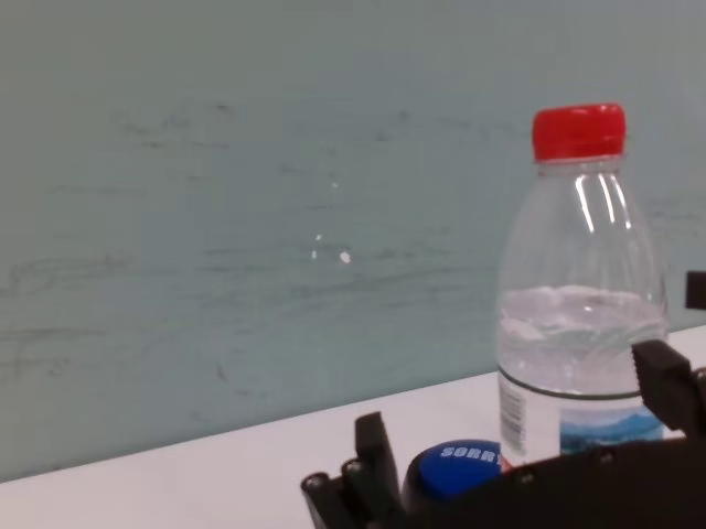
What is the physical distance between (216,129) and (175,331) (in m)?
0.147

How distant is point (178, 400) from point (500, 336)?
30.4 cm

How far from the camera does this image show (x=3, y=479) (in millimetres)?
450

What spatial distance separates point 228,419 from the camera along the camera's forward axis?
1.674 feet

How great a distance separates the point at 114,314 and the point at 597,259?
0.338 m

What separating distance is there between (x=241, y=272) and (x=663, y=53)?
0.448 meters

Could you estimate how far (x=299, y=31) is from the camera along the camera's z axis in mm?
477

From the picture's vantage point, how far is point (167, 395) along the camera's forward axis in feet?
1.595

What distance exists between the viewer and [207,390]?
498 mm

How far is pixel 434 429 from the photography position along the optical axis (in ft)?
1.641

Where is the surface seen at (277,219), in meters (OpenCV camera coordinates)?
(-0.063, -0.043, 0.497)

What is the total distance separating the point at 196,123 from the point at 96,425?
223 mm

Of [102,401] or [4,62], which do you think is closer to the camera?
[4,62]

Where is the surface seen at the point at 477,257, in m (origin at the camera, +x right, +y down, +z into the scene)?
(0.102, -0.017, 0.581)

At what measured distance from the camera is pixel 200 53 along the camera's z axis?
0.452 meters

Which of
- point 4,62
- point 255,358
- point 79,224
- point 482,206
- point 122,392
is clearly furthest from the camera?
point 482,206

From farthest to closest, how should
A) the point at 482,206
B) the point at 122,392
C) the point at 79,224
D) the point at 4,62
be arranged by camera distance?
the point at 482,206 → the point at 122,392 → the point at 79,224 → the point at 4,62

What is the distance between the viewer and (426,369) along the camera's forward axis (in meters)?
0.581

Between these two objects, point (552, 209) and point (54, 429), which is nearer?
point (552, 209)

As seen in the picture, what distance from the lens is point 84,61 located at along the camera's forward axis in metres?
0.423

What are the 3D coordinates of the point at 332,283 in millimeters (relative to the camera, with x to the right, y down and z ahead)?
(-23, 6, 526)

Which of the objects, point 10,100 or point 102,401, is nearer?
point 10,100

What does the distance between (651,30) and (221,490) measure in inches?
21.45
